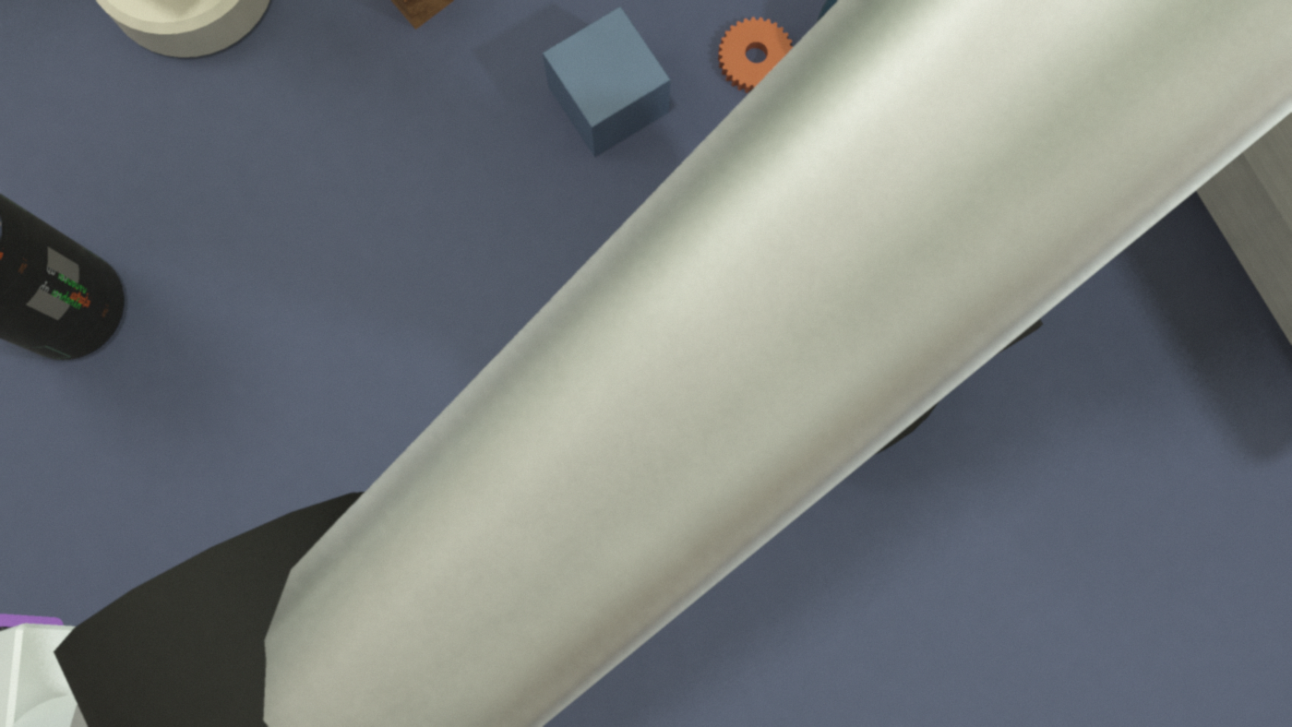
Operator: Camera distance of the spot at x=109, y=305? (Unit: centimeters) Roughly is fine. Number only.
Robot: 62
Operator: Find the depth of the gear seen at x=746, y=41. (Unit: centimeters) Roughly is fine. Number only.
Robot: 66
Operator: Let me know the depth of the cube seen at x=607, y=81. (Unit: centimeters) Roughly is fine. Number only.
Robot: 61
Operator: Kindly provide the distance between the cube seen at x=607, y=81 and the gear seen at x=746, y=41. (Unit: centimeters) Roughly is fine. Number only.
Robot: 8
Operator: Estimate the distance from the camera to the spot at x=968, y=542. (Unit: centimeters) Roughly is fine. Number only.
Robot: 62
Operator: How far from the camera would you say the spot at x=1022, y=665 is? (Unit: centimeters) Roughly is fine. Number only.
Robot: 61
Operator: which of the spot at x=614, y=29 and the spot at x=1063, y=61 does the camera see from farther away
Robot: spot at x=614, y=29
